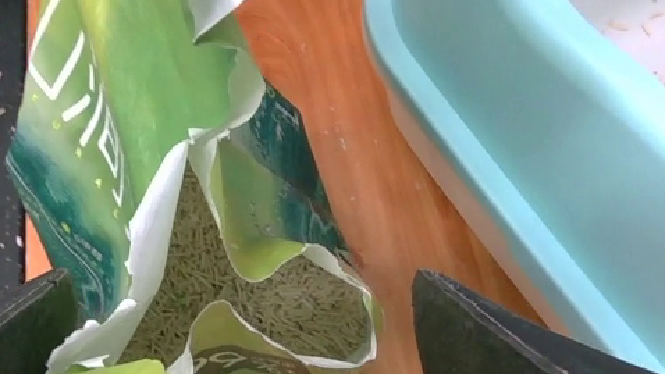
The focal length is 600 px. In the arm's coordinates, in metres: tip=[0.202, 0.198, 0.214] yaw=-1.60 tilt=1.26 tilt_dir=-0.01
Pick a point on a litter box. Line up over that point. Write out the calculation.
Litter box: pixel (654, 252)
Where the gripper would land: (220, 289)
Gap right in the image: about 0.147 m
Gap up in the image: about 0.028 m
Image right, in the arm's axes = (cos(yaw), sin(yaw)) = (cos(-1.60), sin(-1.60)) = (-0.029, -1.000)
Image up, in the arm's axes = (-sin(yaw), cos(yaw)) = (1.000, -0.029)
Move = gap right * image right + gap up * image up = 0.147 * (-0.029, -1.000) + 0.028 * (1.000, -0.029) = (0.024, -0.148) m
Goal = tip + move = (0.202, 0.198) + (0.024, -0.148) = (0.226, 0.050) m
Distance to move = sqrt(0.024^2 + (-0.148)^2) = 0.150 m
Lined up before moving (within 0.02 m)? 0.150 >= 0.02, so no
